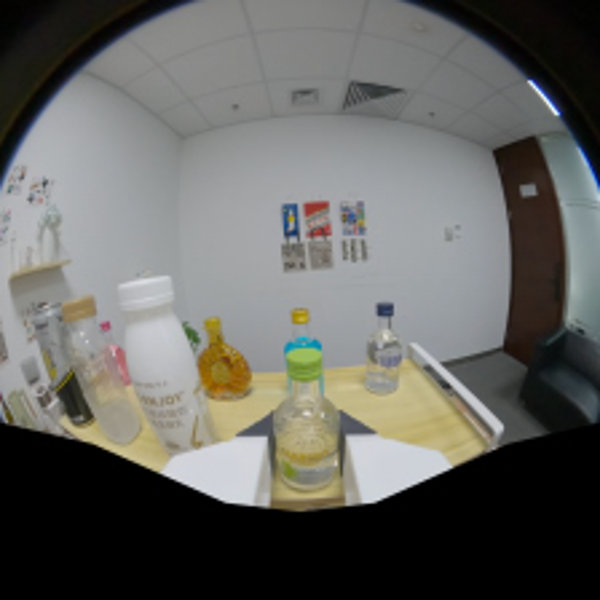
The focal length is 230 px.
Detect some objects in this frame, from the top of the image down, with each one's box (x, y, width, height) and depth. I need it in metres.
1. colorful wall poster: [303, 201, 29, 37]; 1.840 m
2. colorful wall poster: [340, 201, 27, 35]; 1.833 m
3. colorful wall poster: [281, 204, 19, 37]; 1.832 m
4. white plastic bottle: [118, 276, 99, 179]; 0.118 m
5. clear bottle with blue cap: [364, 303, 38, 91]; 0.223 m
6. amber glass bottle: [198, 316, 54, 83]; 0.237 m
7. pink bottle: [99, 321, 32, 65]; 0.252 m

